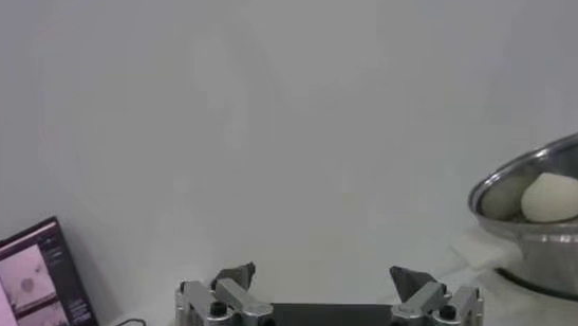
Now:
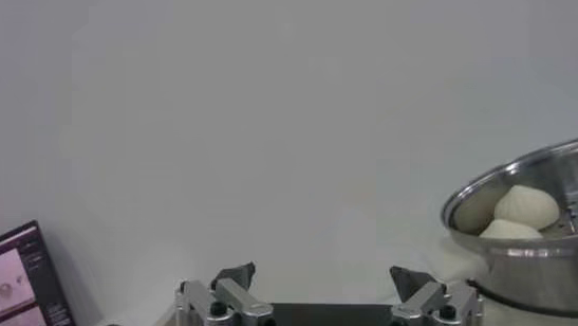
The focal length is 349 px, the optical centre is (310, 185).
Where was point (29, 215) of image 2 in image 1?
[48, 211]
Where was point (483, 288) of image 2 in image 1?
[514, 276]
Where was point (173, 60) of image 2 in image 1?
[189, 54]
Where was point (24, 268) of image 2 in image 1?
[45, 263]
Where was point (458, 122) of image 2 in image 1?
[478, 110]
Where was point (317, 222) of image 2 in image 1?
[335, 215]
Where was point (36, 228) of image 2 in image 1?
[56, 223]
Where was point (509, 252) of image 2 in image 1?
[544, 238]
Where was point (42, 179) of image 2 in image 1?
[61, 175]
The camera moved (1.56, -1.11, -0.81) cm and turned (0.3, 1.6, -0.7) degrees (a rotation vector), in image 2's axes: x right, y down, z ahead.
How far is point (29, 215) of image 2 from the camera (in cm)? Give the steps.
Same point in image 1: (48, 211)
Lens distortion: small
With the camera's turn undone = (48, 211) rotated by (-0.3, -1.6, 0.7) degrees = (32, 210)
Disparity in y = 210 - 215 = -5 px, too small to triangulate
Estimated depth ≈ 74.4 cm
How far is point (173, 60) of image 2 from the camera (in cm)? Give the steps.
Same point in image 1: (189, 54)
Lens distortion: small
With the camera's turn undone = (189, 54) rotated by (-0.3, -1.6, 0.7) degrees = (180, 53)
Disparity in x = 180 - 173 = 7 px, too small to triangulate
Estimated depth ≈ 68.4 cm
